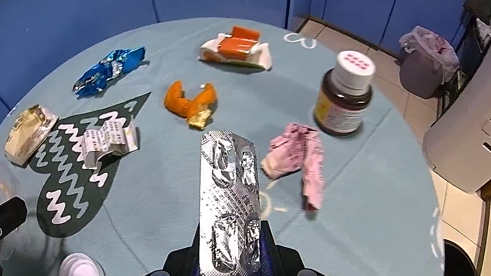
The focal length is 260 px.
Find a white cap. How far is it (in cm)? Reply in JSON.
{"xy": [353, 72], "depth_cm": 15.7}
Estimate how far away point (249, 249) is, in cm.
9.7
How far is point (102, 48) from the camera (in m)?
0.32
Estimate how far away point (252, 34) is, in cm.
23.8
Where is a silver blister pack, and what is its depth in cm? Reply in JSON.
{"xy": [229, 252], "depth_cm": 9.4}
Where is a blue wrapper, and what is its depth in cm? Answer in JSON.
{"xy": [121, 61], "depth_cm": 25.8}
